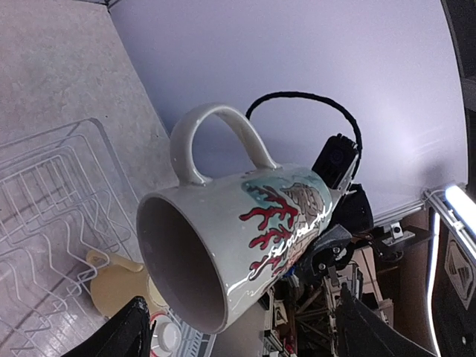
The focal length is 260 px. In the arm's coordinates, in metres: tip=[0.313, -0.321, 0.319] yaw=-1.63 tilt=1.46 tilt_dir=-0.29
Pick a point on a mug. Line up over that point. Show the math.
Mug: at (219, 238)
Where the gripper would land: left of the picture
Offset right in the picture ≈ -0.004 m
Offset up in the picture ≈ 0.036 m
Picture right, in the arm's axes = (cos(yaw), sin(yaw)) = (cos(-1.63), sin(-1.63)) = (-0.059, -0.998)
Picture up, in the arm's axes = (-sin(yaw), cos(yaw)) = (0.998, -0.059)
Move = offset right · picture right + offset up · picture up = -0.004 · (-0.059, -0.998) + 0.036 · (0.998, -0.059) = (0.036, 0.002) m
Goal = tip + move = (0.313, -0.321) + (0.036, 0.002) = (0.349, -0.319) m
Length of the move = √(0.036² + 0.002²) = 0.036 m
Lined up already (within 0.02 m)? 0.036 ≥ 0.02, so no
